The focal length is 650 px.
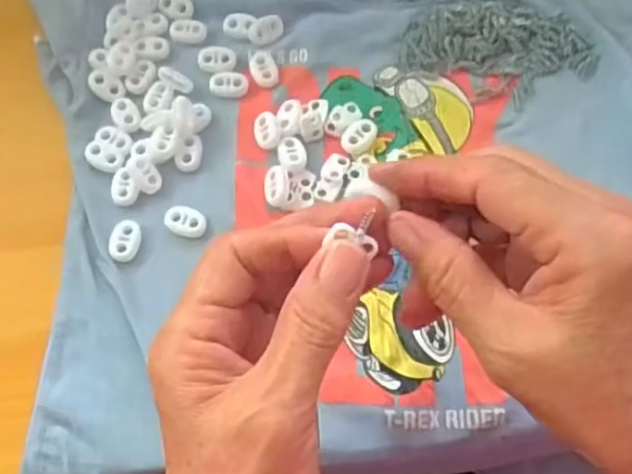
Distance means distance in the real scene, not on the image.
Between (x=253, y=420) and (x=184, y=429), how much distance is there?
2.6 cm

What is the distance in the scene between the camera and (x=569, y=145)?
1.203ft

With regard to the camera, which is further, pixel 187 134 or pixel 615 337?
pixel 187 134

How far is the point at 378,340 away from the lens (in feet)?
1.07

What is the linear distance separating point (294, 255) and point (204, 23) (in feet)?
0.72

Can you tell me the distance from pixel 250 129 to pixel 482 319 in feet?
0.64

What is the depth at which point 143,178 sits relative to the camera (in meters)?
0.35

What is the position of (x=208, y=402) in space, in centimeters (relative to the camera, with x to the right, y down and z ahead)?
(-3.5, 5.3, 20.9)

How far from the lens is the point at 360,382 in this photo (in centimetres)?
31.8

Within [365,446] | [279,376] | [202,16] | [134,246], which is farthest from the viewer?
[202,16]

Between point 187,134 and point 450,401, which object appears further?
point 187,134

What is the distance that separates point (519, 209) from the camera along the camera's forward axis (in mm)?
217

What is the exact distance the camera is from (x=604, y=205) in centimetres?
21.4

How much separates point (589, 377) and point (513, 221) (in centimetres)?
5.3

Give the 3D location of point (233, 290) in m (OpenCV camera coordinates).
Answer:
(-0.029, 0.019, 0.228)

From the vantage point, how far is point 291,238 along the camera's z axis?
23.0cm

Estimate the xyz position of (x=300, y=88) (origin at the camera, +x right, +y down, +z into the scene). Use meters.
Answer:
(-0.009, -0.086, 0.378)

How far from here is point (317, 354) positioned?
0.21m

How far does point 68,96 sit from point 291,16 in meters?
0.14

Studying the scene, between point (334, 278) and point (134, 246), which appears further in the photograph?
point (134, 246)

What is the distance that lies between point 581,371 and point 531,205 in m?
0.05

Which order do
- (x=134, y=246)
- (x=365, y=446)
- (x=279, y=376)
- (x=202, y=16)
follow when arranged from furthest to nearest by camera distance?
(x=202, y=16), (x=134, y=246), (x=365, y=446), (x=279, y=376)

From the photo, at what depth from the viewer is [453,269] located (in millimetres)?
230
